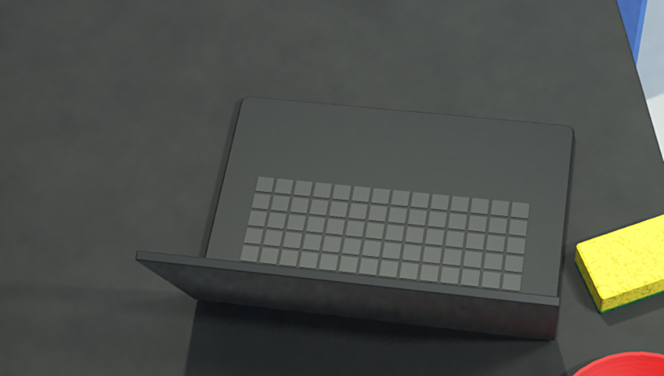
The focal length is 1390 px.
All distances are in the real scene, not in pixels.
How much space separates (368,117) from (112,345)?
0.335 m

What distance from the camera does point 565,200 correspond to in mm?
1315

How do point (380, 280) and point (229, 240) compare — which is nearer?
point (380, 280)

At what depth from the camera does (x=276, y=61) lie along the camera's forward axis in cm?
144.1

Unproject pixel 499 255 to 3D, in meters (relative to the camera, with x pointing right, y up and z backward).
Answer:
(0.155, -0.063, -1.291)

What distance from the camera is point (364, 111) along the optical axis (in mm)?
1386

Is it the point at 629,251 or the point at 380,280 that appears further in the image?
the point at 629,251

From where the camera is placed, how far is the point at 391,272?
129.3cm

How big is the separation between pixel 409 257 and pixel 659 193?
248mm

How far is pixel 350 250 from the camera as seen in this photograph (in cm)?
130.8

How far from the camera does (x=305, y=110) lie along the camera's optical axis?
4.570 feet

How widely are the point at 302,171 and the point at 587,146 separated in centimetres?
27.9

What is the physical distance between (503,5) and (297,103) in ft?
0.798

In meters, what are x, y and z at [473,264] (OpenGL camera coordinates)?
(0.131, -0.071, -1.289)

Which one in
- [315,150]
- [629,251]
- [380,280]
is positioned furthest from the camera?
[315,150]

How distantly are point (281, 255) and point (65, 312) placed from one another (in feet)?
0.695

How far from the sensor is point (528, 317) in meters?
1.127

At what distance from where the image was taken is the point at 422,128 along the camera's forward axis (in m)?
1.369

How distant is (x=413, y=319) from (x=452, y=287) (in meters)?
0.174

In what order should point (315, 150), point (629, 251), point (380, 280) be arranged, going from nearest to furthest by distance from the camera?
point (380, 280) → point (629, 251) → point (315, 150)

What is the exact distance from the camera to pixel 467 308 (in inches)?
44.15

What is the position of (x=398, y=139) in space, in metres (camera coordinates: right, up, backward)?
(0.066, 0.047, -1.365)
